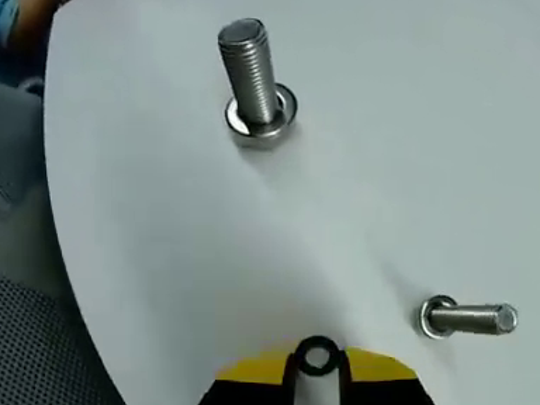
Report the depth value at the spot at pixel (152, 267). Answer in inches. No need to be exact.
Approximately 6 in.
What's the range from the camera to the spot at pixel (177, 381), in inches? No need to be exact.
The depth is 5 in.
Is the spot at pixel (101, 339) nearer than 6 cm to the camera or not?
No
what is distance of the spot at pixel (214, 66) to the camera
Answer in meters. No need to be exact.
The camera is 0.18 m from the spot at pixel (214, 66).
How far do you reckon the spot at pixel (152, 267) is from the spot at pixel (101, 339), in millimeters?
Just about 53 mm.
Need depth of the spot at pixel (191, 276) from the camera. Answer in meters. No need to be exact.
Estimated at 0.14 m.
